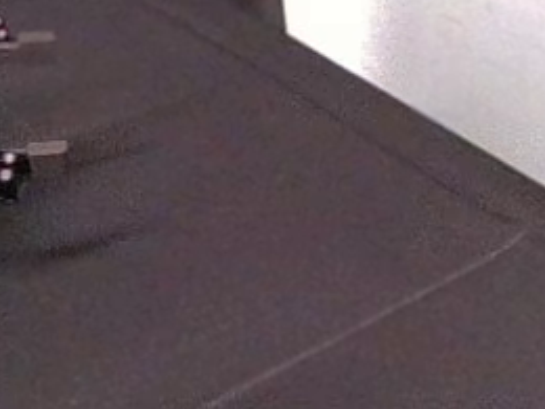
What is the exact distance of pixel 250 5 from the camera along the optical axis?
1.006 metres

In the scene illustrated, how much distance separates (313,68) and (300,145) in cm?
11.9

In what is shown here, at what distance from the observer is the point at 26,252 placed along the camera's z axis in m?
0.472

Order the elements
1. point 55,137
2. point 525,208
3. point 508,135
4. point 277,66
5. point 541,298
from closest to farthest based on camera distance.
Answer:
point 541,298 < point 525,208 < point 55,137 < point 277,66 < point 508,135

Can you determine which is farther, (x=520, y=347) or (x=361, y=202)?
(x=361, y=202)

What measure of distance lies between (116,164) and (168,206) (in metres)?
0.064

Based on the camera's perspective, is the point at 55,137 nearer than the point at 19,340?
No

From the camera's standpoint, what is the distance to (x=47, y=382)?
38.9 cm

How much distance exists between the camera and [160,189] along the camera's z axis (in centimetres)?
52.0

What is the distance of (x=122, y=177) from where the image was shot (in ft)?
1.751

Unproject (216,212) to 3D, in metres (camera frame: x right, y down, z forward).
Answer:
(-0.033, 0.005, 0.498)

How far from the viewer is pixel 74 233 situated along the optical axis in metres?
0.486

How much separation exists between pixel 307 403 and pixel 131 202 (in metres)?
0.195

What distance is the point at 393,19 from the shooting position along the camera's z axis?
1.020 metres

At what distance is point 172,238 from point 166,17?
0.332m

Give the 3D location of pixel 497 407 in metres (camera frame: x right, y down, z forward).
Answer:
(0.101, 0.091, 0.364)

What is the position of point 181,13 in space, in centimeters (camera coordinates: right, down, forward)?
(-8.2, -17.2, 75.3)

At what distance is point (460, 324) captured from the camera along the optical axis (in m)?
0.409

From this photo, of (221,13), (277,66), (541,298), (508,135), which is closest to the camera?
(541,298)

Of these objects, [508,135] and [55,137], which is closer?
[55,137]

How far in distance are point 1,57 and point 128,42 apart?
0.274 metres

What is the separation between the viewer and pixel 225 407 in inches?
14.63

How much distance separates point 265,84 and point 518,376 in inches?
12.93
